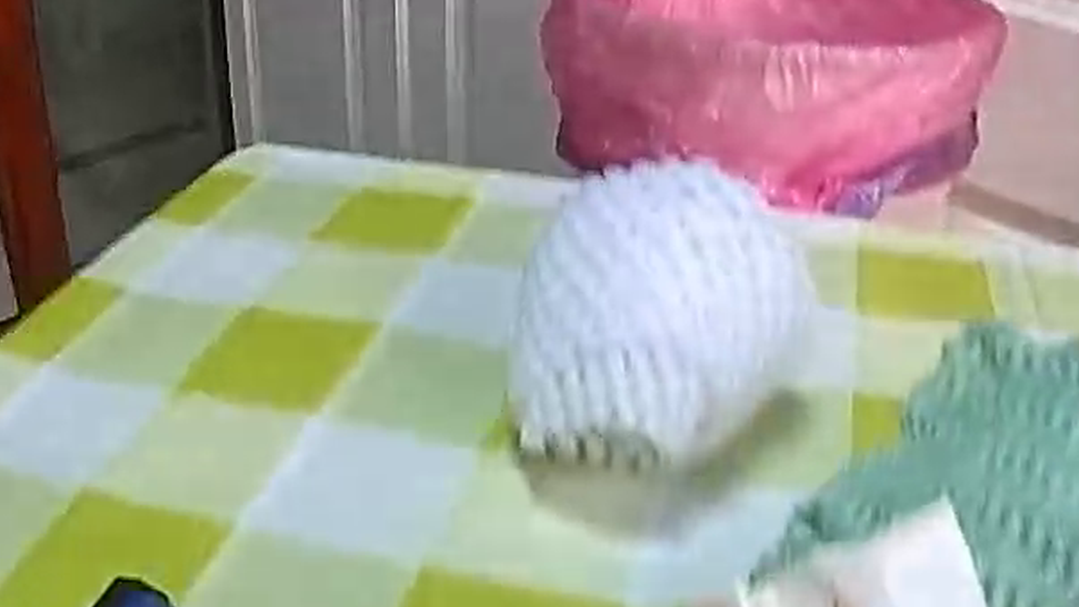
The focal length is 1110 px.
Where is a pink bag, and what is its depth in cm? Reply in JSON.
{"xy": [807, 74], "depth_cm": 49.3}
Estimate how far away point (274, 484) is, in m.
0.314
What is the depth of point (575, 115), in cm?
57.6
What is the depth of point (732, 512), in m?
0.315
